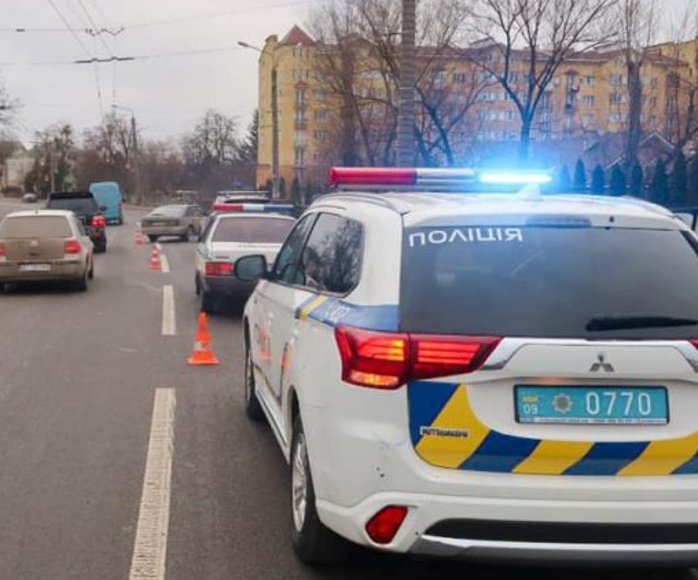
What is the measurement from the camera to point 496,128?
6097cm

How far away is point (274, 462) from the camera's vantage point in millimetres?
5799

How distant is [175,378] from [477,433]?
219 inches

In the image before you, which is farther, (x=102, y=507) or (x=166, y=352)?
(x=166, y=352)

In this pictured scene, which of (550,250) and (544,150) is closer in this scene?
(550,250)

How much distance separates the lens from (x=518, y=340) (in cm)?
342

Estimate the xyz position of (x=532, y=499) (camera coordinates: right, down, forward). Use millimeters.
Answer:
(654, 750, 3390)

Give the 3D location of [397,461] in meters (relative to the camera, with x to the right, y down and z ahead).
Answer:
(0.18, 0.63, 3.43)

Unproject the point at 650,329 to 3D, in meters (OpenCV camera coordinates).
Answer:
(1.12, 0.14, 3.53)

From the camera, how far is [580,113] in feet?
239

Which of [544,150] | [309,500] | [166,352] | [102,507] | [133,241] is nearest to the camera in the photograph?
[309,500]

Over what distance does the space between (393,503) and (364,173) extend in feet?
8.47

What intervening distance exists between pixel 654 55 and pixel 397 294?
109 ft

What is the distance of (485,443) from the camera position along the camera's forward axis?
3.41 m

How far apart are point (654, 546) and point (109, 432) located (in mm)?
4136

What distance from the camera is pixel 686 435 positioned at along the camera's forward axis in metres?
3.49

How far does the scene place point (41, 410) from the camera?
7.08 m

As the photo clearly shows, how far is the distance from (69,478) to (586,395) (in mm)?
3224

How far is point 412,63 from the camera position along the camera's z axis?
18.1 meters

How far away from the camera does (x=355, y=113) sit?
4039 cm

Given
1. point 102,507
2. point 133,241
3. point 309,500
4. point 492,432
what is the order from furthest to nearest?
1. point 133,241
2. point 102,507
3. point 309,500
4. point 492,432

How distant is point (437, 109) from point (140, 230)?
13.8 m

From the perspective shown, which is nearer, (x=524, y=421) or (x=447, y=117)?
(x=524, y=421)
